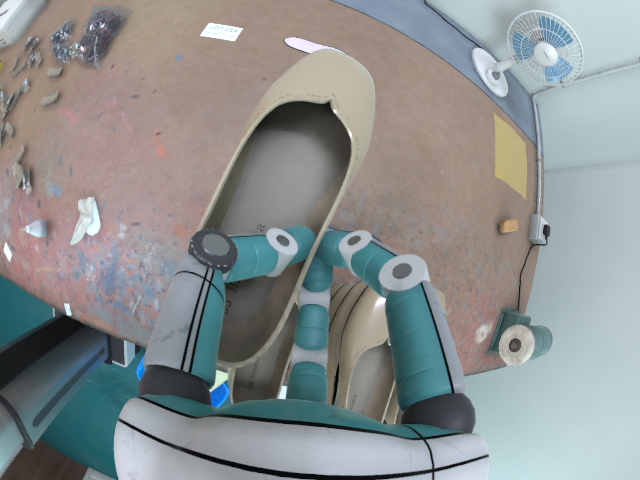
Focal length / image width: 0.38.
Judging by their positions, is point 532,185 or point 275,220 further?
point 532,185

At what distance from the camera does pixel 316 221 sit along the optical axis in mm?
146

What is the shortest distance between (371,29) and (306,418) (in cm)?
72.5

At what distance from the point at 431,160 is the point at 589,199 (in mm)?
1471

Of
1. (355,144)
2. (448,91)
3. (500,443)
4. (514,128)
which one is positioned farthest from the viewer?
(500,443)

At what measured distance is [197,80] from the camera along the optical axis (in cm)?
35.8

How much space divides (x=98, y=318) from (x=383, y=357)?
0.531 m

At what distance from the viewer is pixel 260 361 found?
25.2cm

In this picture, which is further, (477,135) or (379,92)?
(477,135)

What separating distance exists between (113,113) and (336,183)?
1.643 feet

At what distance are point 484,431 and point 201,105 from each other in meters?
2.271

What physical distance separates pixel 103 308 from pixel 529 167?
135.7 centimetres

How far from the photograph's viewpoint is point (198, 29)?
0.341 meters

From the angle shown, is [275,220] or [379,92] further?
[379,92]

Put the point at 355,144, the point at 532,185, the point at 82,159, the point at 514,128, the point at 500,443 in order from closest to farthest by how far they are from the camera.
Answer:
1. the point at 355,144
2. the point at 82,159
3. the point at 514,128
4. the point at 532,185
5. the point at 500,443

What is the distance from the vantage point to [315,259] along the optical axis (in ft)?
0.417

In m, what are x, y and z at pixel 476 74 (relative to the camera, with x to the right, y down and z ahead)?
(0.530, -0.560, 0.561)

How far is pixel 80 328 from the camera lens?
587 mm

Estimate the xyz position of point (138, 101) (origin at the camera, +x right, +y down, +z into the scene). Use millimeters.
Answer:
(-358, -273, 326)

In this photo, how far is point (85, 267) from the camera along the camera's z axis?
31.6cm

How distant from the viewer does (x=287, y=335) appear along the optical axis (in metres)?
0.259

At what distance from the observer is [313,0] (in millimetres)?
404

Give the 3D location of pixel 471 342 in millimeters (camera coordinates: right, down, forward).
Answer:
(468, 317, 599)
